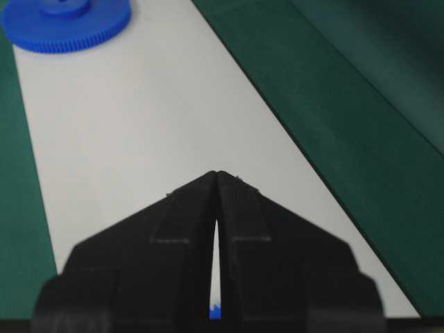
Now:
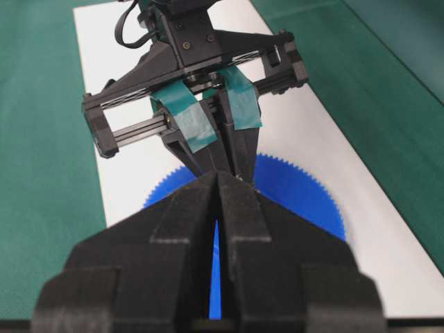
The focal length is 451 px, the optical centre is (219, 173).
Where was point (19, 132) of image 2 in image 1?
out of view
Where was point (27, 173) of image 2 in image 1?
out of view
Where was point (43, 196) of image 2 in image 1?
out of view
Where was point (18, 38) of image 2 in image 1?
out of view
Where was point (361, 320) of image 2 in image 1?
on the gripper
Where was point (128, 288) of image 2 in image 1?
on the gripper
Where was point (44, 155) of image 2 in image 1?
out of view
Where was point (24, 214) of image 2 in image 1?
out of view
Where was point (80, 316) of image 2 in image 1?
on the gripper
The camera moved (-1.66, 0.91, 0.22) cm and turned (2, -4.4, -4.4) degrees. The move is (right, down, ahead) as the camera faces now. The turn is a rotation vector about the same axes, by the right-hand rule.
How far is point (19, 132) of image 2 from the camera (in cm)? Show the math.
Same point in image 1: out of view, so can't triangulate
Depth by eye ≈ 39.8 cm
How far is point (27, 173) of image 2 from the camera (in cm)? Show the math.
Same point in image 1: out of view, so can't triangulate
Depth by eye ≈ 36.6 cm
